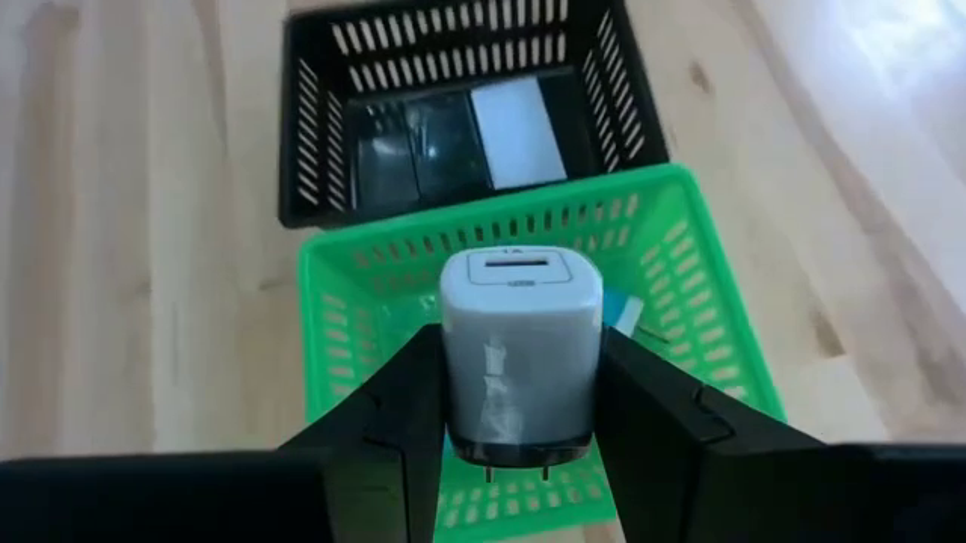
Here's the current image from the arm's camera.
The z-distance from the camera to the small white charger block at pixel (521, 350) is 8.4 centimetres.
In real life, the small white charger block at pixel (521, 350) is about 4.2 centimetres long.
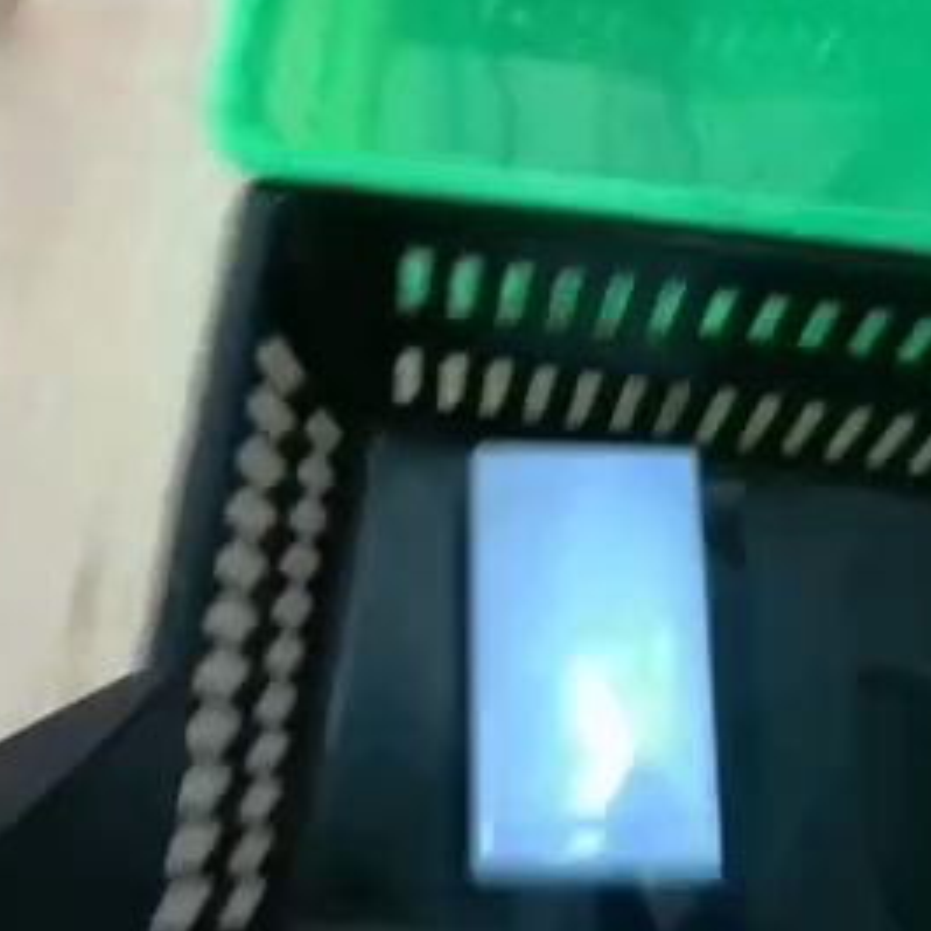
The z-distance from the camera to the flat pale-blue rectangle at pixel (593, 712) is 16.2 centimetres.
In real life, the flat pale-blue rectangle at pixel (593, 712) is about 6.3 centimetres long.
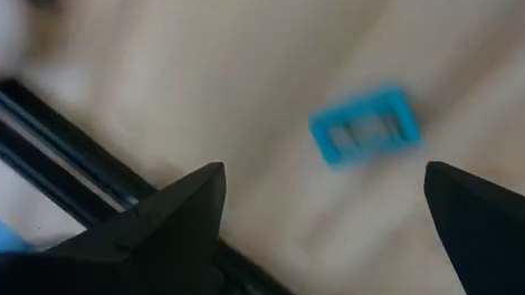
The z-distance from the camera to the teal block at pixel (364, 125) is 22.9 centimetres.
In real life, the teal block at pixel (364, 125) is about 6.4 centimetres long.
